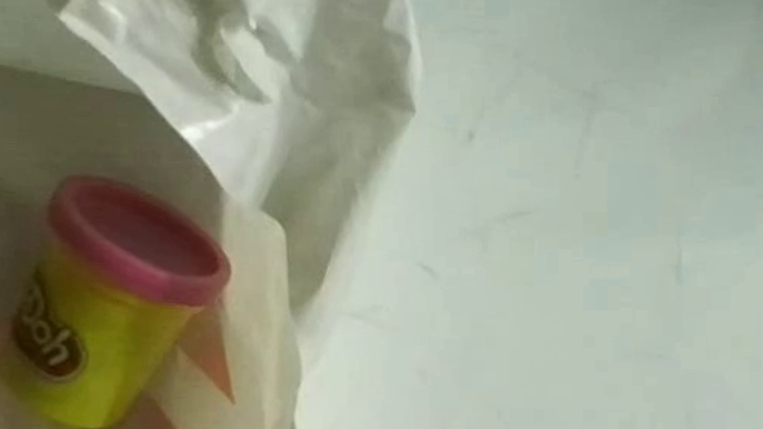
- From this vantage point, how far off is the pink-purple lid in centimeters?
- 32.0 centimetres
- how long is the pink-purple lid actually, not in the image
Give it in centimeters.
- 5.3 centimetres
